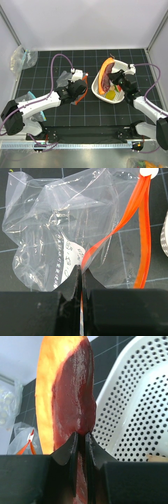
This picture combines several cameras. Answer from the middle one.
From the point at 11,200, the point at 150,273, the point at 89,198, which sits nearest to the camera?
the point at 150,273

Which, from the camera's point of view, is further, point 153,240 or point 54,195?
point 54,195

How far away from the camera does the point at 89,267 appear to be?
0.953ft

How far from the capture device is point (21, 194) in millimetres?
327

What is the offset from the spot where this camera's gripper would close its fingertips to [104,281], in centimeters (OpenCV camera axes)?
(4.4, 4.1, 13.4)

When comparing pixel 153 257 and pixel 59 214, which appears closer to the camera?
pixel 153 257

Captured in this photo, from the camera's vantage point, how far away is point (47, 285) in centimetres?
29.1

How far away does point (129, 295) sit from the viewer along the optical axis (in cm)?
3.4

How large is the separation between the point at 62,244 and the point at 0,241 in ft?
0.516

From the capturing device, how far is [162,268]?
26.9 cm

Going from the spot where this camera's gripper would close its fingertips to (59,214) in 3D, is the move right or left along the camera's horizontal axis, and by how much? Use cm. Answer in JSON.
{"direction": "left", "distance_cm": 5.1}

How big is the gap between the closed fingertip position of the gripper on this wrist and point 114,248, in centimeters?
15.5

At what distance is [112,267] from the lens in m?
0.283

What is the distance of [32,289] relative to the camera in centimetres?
30.1

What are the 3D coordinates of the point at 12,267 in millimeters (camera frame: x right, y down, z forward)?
(-164, 35, 315)

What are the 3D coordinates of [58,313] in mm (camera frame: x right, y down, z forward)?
(-6, 16, 34)

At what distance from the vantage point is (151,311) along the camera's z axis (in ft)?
0.102

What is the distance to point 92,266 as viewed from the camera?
0.289 meters

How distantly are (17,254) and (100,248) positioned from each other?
190mm

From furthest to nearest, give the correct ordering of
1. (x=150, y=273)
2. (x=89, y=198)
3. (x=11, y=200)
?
(x=11, y=200)
(x=89, y=198)
(x=150, y=273)

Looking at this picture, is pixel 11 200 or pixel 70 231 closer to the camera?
pixel 70 231

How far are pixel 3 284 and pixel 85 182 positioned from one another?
297mm

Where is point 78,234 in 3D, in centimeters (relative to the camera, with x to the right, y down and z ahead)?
(-1.1, -3.6, 29.0)

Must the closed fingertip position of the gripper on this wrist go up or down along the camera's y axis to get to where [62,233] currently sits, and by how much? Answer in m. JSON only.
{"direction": "up", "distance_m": 0.058}

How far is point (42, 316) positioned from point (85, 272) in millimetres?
93

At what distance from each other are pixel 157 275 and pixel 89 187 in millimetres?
232
